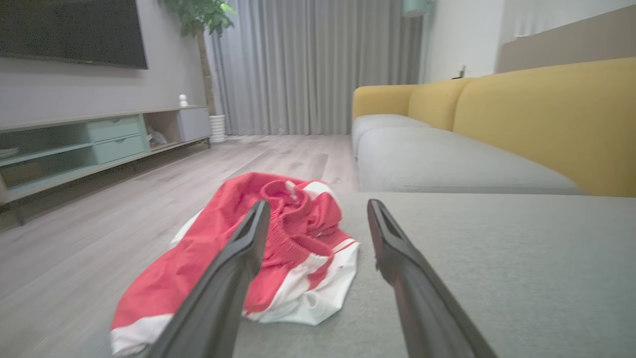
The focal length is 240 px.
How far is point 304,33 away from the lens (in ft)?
11.115

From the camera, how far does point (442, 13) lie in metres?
2.523

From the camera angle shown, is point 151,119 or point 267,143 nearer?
point 151,119

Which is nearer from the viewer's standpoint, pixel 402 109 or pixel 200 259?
pixel 200 259

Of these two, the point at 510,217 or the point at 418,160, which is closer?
the point at 510,217

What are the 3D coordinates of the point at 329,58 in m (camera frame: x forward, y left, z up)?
(3.474, -0.159, 1.886)

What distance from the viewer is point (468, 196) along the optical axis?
1.519ft

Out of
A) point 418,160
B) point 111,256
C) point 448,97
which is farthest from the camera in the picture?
point 448,97

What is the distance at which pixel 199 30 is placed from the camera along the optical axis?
288.3cm

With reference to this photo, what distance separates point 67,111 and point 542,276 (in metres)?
2.578

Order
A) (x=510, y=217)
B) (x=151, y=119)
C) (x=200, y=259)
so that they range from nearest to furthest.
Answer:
(x=200, y=259)
(x=510, y=217)
(x=151, y=119)

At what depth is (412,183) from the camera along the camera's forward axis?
680 millimetres

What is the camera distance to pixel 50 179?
1361mm

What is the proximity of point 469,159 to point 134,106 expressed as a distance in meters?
2.754

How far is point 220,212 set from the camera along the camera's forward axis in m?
0.262

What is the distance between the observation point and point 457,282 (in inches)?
9.98

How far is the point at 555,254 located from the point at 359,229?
238 millimetres

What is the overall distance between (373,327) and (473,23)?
254.4 cm

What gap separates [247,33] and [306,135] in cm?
170.2

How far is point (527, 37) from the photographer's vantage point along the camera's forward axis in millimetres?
1314

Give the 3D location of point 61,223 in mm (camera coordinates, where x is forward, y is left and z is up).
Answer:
(1218, 1360, -182)

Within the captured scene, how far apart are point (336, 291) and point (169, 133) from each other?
9.060 feet

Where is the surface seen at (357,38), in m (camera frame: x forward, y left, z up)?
(3.349, -0.542, 2.119)
